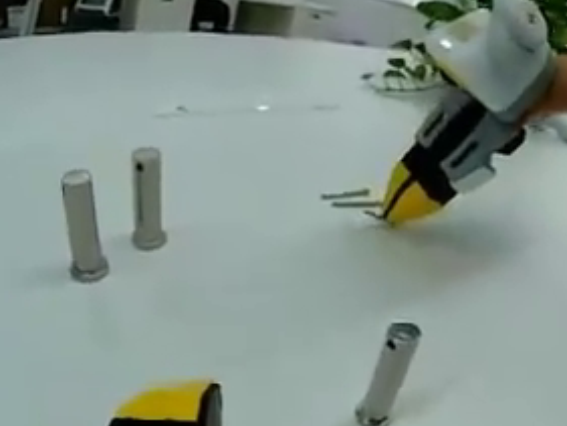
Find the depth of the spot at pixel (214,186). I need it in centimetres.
37.3 cm
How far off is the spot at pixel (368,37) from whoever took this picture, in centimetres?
344.3 cm
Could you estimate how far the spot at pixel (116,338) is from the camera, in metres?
0.216 m
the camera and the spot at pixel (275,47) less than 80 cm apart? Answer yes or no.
no
